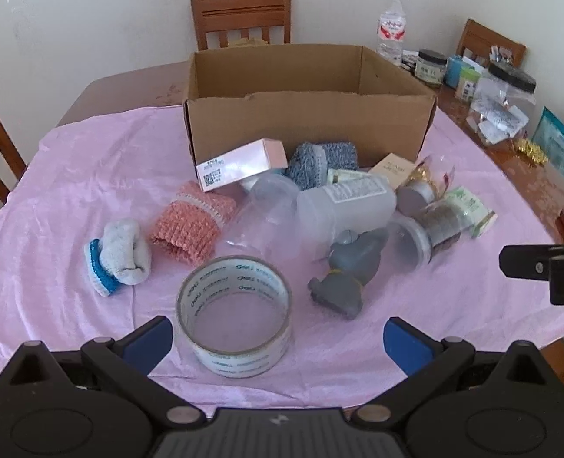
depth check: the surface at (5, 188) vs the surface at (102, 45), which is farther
The surface at (102, 45)
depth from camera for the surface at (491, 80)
42.3 centimeters
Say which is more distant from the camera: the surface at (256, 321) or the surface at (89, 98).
The surface at (89, 98)
